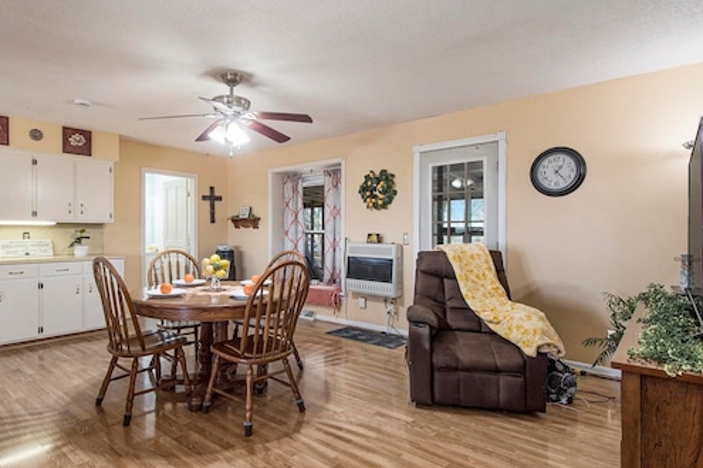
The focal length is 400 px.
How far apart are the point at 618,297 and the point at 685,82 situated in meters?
1.68

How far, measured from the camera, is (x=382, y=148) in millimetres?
4824

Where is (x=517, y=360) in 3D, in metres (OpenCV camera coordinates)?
(1.05, 0.82, 2.71)

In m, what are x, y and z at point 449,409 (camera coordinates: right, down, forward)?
(0.64, 1.18, 2.79)

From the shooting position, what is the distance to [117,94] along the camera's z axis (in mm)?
3366

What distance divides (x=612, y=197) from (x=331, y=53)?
2543mm

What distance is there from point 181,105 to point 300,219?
265 cm

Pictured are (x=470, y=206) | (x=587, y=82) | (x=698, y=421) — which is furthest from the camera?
(x=470, y=206)

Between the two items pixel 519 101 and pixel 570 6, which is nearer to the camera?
pixel 570 6

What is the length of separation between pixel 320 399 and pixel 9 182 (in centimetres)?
401

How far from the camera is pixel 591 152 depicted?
356 centimetres

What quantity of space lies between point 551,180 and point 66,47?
156 inches

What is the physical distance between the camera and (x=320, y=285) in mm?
5443

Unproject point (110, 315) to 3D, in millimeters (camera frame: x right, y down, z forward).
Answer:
(-1574, 531, 2450)

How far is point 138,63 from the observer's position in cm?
276

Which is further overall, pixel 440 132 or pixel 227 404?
pixel 440 132

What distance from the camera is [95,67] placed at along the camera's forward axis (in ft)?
9.22

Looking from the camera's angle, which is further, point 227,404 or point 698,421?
point 227,404

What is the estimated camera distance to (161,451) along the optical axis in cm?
209

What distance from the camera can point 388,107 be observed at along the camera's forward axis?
159 inches

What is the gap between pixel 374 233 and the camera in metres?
4.90

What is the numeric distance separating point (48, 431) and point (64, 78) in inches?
103

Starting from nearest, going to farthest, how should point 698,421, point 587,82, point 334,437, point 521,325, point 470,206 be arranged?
point 698,421, point 334,437, point 521,325, point 587,82, point 470,206
